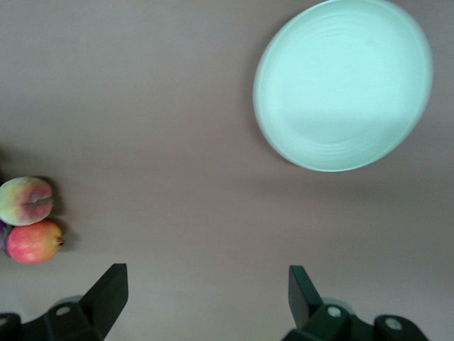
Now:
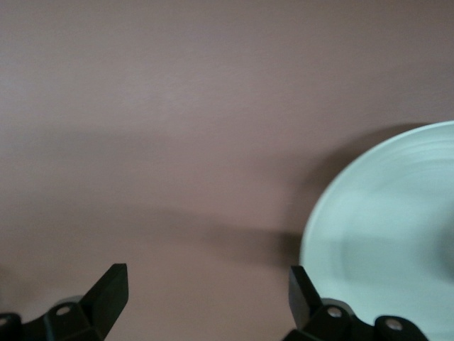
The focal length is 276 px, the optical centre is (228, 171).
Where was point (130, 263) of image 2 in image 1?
[143, 120]
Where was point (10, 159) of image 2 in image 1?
[41, 48]
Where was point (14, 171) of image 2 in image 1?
[46, 57]
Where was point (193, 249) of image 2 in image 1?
[186, 104]
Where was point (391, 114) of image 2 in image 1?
out of view
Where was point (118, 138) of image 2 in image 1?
[128, 25]
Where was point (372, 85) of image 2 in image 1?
out of view
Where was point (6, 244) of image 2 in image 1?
[45, 117]
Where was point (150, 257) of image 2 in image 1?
[157, 113]
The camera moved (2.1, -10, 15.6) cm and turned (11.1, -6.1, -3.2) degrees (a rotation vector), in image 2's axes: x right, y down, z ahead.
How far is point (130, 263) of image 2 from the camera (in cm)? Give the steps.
Match in image 1: (143, 120)
Lens distortion: small
With the camera's turn undone = (143, 120) rotated by (-11.1, 6.1, 3.2) degrees = (177, 171)
Shift in y = 171 − 263 = -92 px
Pixels from centre = 171 − 171 = 0 px
Depth = (focal length × move down − pixels from centre × move ahead) ÷ shift = (276 × (-10) − 0 × 15.6) ÷ (-92) = (-2760 − 0) ÷ (-92) = -2760 ÷ (-92) = 30.0 cm
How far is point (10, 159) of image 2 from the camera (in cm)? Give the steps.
Match in image 1: (41, 48)
Lens distortion: small
With the camera's turn undone = (41, 48) rotated by (-11.1, 6.1, 3.2) degrees = (96, 105)
Shift in x = 96 − 10 = 86 px
Pixels from centre = 96 − 228 = -132 px
Depth = (focal length × move right − pixels from centre × move ahead) ÷ shift = (276 × 2.1 − (-132) × 15.6) ÷ 86 = (579.6 − (-2059.2)) ÷ 86 = 2638.8 ÷ 86 = 30.7 cm
